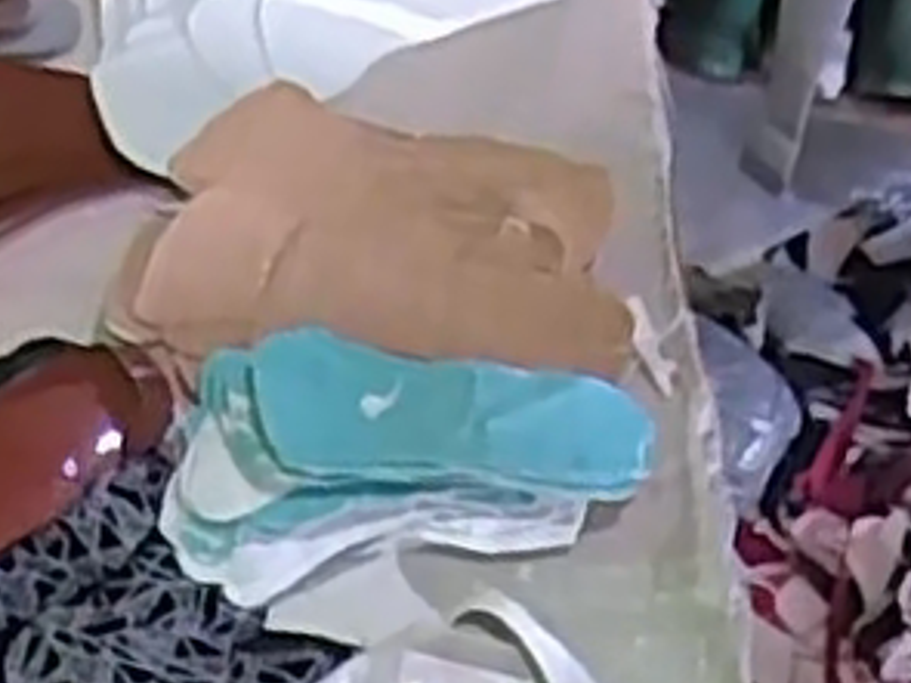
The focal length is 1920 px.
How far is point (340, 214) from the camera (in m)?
0.850
